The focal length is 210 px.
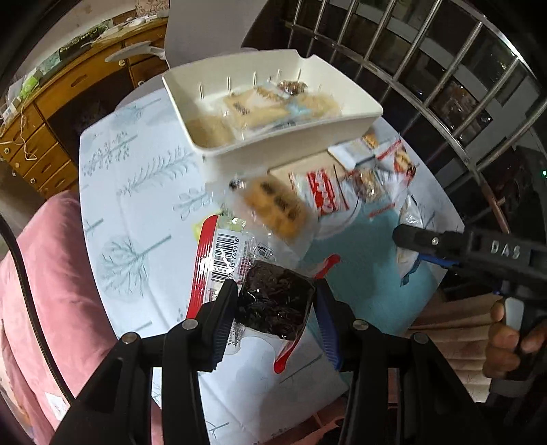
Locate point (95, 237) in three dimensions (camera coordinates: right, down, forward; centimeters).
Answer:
(-26.0, 0.8, 22.8)

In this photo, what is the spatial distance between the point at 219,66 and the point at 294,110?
6.82 inches

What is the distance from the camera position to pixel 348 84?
1.017 ft

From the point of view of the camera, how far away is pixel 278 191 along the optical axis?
9.36 inches

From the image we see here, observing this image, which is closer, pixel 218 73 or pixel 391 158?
pixel 391 158

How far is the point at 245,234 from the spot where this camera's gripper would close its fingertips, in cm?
3.7

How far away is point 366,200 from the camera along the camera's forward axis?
0.990 feet

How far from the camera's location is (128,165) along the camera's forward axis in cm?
27.7

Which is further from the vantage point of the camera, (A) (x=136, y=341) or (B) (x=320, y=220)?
(B) (x=320, y=220)

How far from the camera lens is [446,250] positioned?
110mm

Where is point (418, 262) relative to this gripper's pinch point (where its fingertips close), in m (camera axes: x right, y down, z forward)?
(0.124, -0.009, 0.015)

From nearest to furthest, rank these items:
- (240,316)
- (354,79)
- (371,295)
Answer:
(240,316) < (371,295) < (354,79)

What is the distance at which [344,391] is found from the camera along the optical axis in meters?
0.205

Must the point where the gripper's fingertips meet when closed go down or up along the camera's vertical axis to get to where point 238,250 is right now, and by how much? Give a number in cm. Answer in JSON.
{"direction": "up", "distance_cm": 2.3}

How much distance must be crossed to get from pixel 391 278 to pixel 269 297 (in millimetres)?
239

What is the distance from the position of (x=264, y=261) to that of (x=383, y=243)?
233 millimetres

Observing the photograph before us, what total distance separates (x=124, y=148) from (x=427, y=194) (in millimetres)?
596

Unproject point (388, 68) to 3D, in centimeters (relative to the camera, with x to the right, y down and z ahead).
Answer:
(35.1, -49.1, 41.4)

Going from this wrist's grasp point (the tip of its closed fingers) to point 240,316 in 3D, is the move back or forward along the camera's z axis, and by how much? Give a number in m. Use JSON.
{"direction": "back", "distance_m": 0.024}

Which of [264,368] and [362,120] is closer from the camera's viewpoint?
[264,368]

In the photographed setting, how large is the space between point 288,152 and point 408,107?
0.487m

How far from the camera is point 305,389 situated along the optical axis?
0.669ft

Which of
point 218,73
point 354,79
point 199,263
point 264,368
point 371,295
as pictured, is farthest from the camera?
point 354,79

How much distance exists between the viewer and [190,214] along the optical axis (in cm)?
26.3

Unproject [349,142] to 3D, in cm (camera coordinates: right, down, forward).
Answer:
(13.4, -15.4, 32.4)

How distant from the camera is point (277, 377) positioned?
0.206 meters

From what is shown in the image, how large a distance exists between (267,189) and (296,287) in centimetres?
14.1
